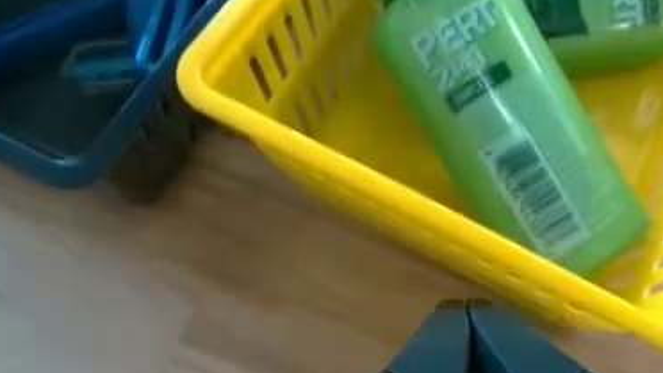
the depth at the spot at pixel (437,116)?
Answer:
Relative to the camera, the spot at pixel (437,116) sits at a depth of 13.8 centimetres.
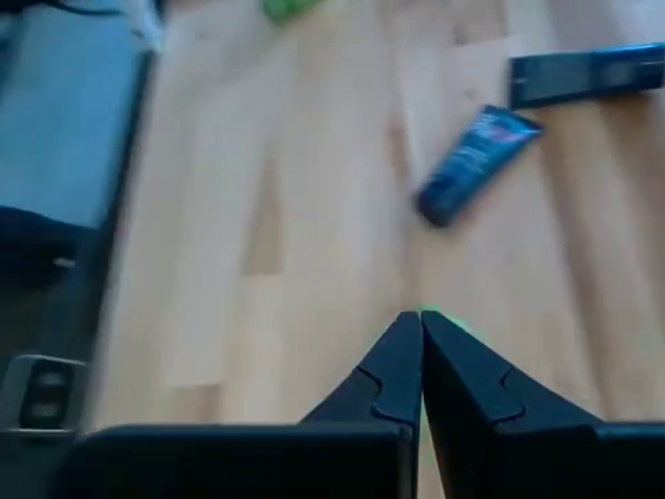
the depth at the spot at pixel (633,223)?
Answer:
Relative to the camera, the spot at pixel (633,223) sits at a depth of 25.0 centimetres.
